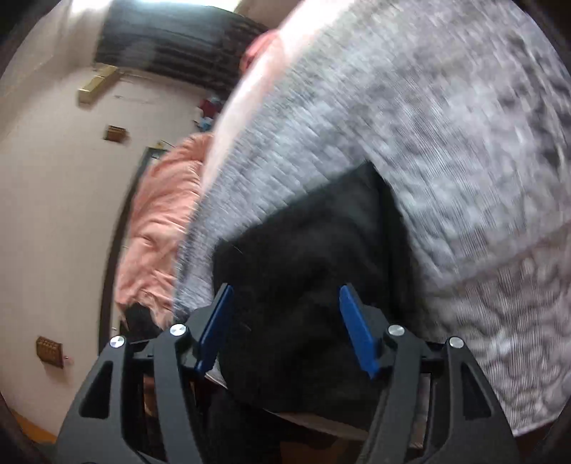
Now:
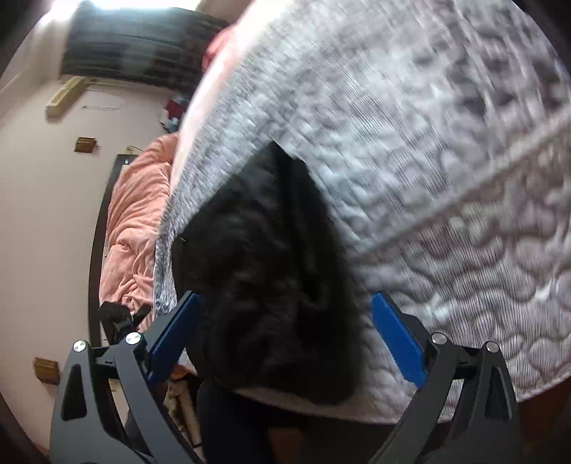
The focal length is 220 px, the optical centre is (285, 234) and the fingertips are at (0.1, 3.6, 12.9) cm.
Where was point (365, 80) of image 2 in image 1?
[450, 109]
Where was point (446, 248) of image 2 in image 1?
[517, 287]
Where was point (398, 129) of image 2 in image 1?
[486, 168]
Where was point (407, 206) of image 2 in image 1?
[490, 246]
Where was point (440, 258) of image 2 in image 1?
[511, 296]
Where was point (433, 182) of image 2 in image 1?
[515, 226]
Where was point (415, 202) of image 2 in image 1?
[498, 243]
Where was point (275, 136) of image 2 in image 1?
[344, 150]
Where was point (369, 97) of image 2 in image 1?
[456, 128]
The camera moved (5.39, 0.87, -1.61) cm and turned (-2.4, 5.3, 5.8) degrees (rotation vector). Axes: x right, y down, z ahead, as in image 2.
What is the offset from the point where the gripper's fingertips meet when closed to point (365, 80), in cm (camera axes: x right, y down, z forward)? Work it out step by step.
Same point in image 1: (450, 109)
Lens distortion: too large to triangulate
Depth ≈ 16.1 cm
Right of the camera ≈ 7.6 cm
Down from the camera ≈ -14.7 cm
Offset = (right, down, depth) - fingertips = (7.6, -14.7, 16.1) - (0.1, 3.6, 12.9) = (7.5, -18.3, 3.2) cm
Between the fingers? no
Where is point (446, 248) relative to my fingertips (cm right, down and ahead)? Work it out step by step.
Same point in image 1: (517, 287)
Lens distortion: too large to triangulate
Depth ≈ 11.3 cm
Right of the camera ≈ 10.4 cm
Down from the camera ≈ 0.9 cm
Offset = (right, down, depth) - fingertips = (10.4, 0.9, 11.3) - (0.1, 3.6, 12.9) = (10.3, -2.7, -1.6) cm
Between the fingers? no
